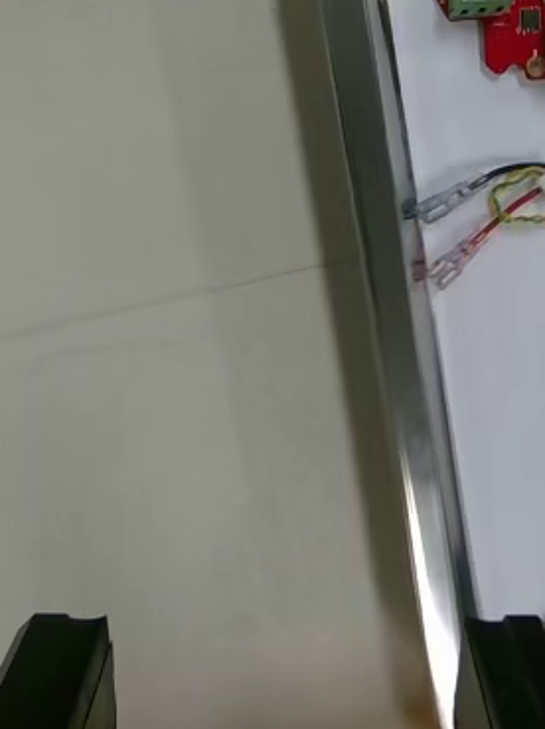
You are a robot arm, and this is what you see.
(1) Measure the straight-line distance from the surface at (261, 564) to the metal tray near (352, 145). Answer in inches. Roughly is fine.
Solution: 5 in
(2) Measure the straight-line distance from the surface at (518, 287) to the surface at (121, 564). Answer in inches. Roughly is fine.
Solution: 6 in
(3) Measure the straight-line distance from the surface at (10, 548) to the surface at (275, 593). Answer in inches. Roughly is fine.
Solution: 3 in
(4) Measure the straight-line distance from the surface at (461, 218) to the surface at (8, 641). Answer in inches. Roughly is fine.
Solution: 7 in
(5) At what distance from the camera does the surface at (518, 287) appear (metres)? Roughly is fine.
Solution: 0.25 m
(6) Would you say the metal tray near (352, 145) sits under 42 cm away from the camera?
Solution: Yes
